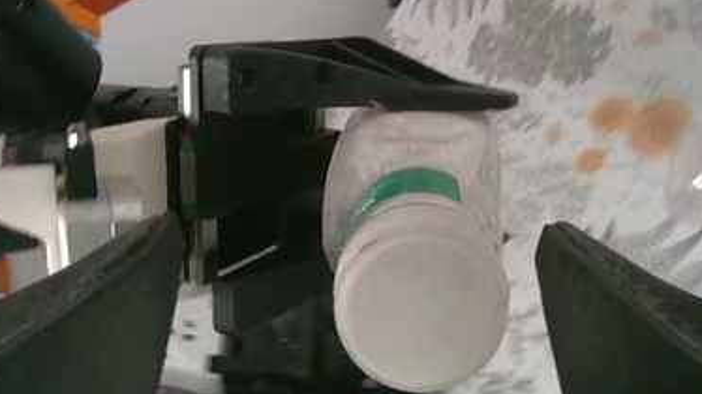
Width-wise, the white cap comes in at 3.8 centimetres.
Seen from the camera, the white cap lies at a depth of 16.3 centimetres.
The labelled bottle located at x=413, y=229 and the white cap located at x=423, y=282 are 1.2 centimetres apart.
